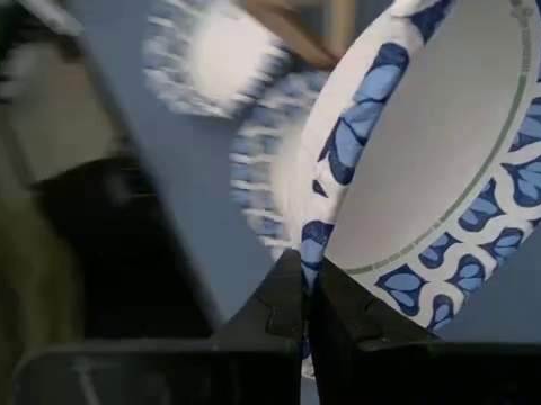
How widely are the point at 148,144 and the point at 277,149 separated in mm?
196

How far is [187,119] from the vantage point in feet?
1.449

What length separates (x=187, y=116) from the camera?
1.448ft

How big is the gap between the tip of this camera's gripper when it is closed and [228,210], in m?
0.318

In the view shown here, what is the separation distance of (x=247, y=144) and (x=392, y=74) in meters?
0.315

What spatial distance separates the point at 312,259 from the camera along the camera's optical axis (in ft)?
0.296

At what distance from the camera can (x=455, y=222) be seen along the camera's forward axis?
174 mm

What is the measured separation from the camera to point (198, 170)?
438 mm

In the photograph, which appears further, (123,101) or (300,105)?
(123,101)

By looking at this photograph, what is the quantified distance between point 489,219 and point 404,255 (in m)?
0.043

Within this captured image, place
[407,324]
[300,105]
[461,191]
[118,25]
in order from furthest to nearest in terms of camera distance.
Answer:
[118,25]
[300,105]
[461,191]
[407,324]

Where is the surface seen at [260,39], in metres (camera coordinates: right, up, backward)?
(-0.011, 0.178, -0.397)

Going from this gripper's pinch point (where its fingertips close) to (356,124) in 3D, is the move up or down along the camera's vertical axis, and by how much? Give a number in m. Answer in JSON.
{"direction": "up", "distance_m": 0.036}

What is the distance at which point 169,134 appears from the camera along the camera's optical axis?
17.99 inches

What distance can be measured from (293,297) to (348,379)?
18 millimetres

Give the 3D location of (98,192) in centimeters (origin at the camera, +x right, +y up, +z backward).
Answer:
(-20.7, 1.2, -43.4)

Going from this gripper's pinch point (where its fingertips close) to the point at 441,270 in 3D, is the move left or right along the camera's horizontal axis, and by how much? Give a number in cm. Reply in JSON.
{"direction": "right", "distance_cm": 7.0}

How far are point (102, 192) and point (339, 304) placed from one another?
424 mm

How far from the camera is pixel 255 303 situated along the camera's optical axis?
0.072m

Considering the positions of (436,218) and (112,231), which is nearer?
(436,218)

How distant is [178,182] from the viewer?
0.454 meters

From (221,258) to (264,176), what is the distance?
0.386 feet

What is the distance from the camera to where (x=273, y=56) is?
14.94 inches

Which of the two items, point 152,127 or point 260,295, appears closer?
point 260,295

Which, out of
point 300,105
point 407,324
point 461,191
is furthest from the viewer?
point 300,105

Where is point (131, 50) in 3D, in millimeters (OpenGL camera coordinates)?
(-186, 204, -482)

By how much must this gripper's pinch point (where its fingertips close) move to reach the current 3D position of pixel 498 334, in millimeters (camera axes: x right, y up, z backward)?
(174, -87, -183)
